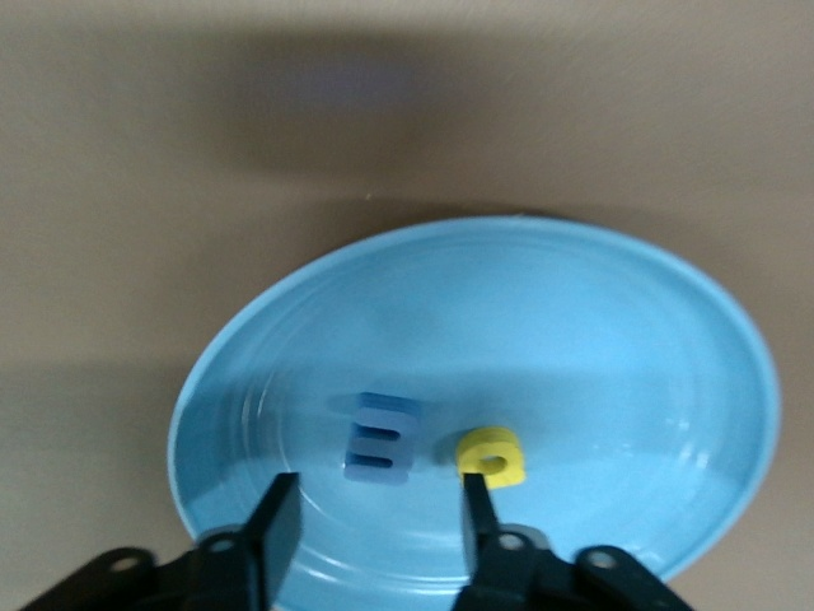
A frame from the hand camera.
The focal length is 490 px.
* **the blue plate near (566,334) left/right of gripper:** right
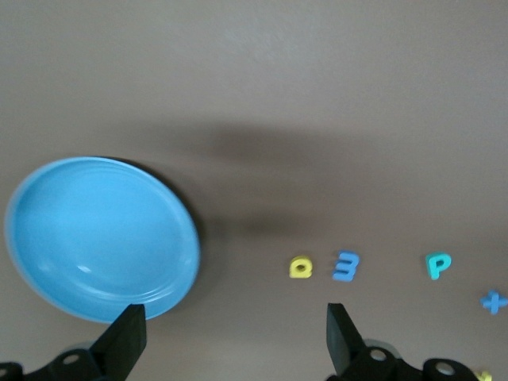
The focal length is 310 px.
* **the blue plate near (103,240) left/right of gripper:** left
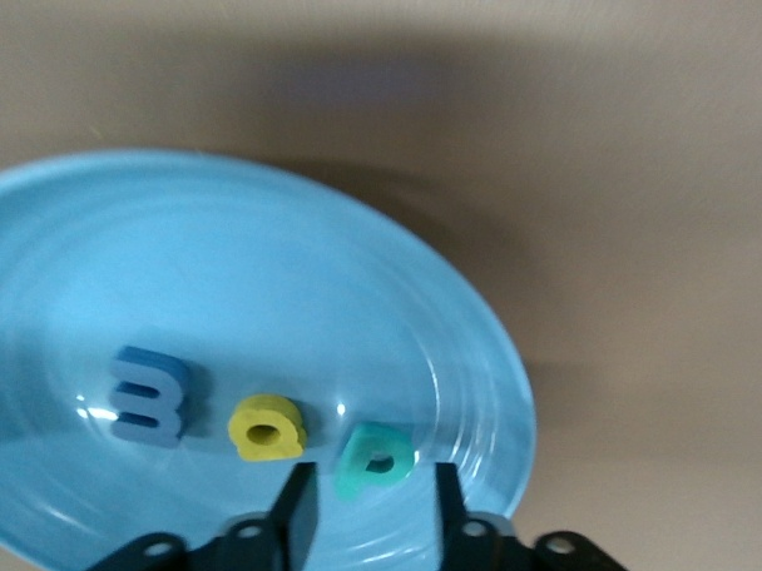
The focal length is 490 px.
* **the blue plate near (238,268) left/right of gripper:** left
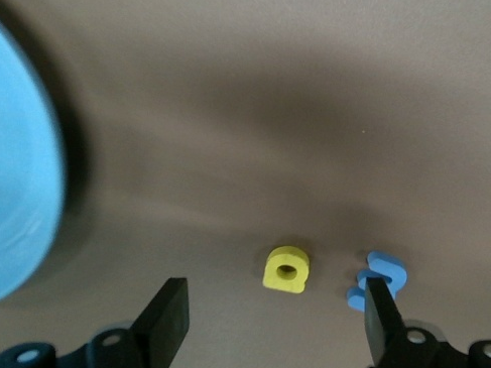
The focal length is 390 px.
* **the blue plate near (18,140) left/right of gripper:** left
